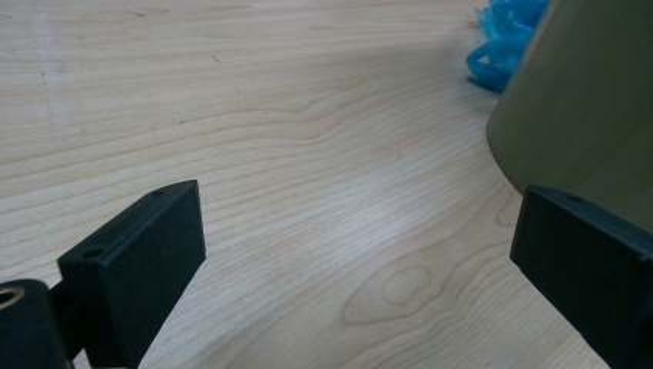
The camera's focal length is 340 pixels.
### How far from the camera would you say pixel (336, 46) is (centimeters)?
27.5cm

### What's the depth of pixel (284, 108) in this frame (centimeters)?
20.6cm

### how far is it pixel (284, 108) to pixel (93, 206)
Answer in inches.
4.4in

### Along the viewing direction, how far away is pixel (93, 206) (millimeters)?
139mm

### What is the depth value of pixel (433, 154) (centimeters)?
19.8cm

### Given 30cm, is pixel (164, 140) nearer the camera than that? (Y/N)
Y

